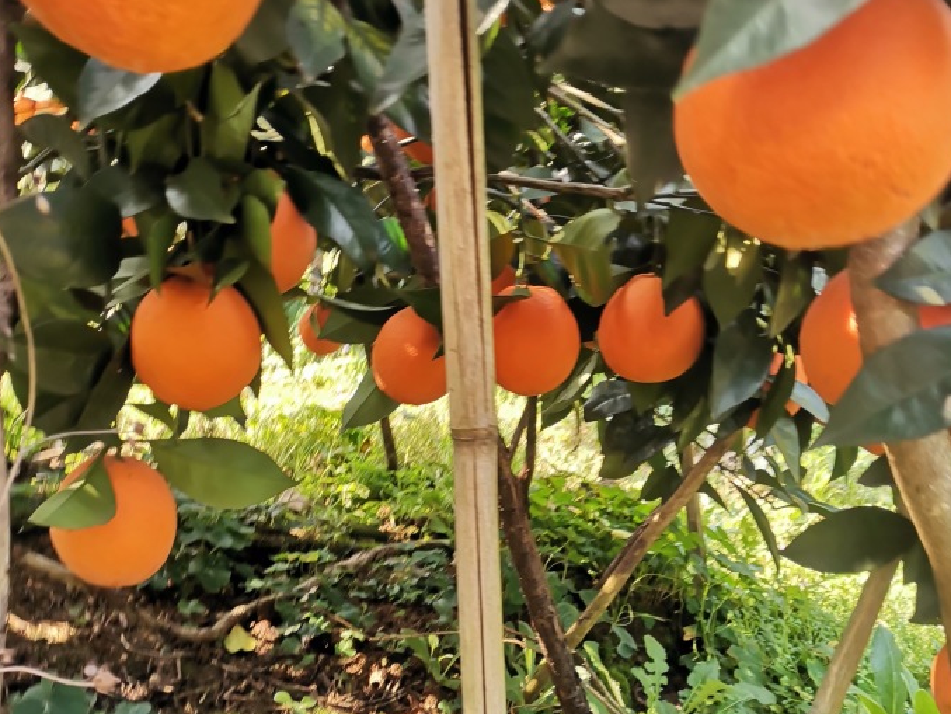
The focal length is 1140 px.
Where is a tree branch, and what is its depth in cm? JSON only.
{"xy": [404, 198], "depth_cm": 68.0}
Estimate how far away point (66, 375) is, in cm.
65.3
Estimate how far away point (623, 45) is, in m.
0.431
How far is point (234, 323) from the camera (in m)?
0.599
